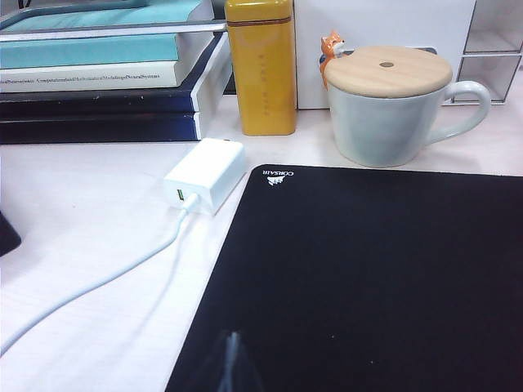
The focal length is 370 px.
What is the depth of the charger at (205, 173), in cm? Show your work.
True size ≈ 5.1 cm
Edge pixels: (184, 157), (230, 192)
Size in pixels = √((230 - 184)² + (192 - 157)²) = 58 px
Depth = focal length × true size / size in pixels = 370 × 5.1 / 58 = 32.5 cm
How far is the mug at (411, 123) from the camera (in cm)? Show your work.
True size ≈ 12.5 cm
Edge pixels: (333, 125), (478, 123)
Size in pixels = √((478 - 333)² + (125 - 123)²) = 145 px
Depth = focal length × true size / size in pixels = 370 × 12.5 / 145 = 31.9 cm
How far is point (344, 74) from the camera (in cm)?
31.0
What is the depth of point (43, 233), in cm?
30.3
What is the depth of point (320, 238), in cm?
27.2
